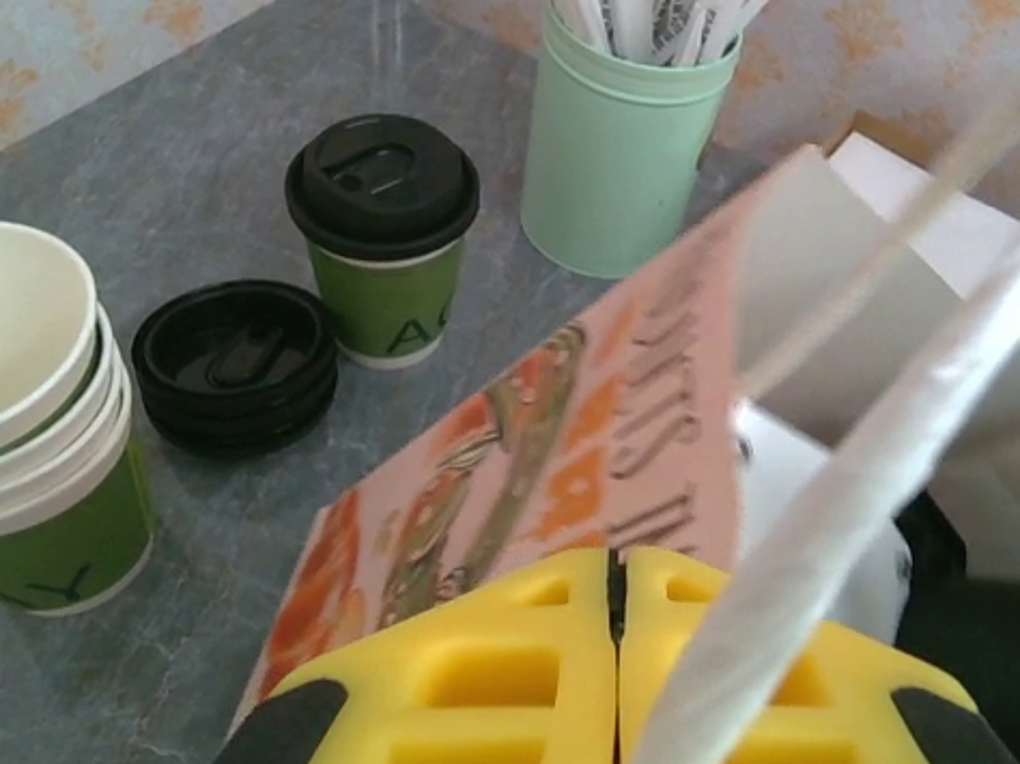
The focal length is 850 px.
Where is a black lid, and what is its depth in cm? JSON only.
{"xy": [384, 188], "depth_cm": 38.0}
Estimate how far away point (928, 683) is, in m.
0.064
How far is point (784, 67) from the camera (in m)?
0.652
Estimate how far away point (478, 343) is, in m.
0.481
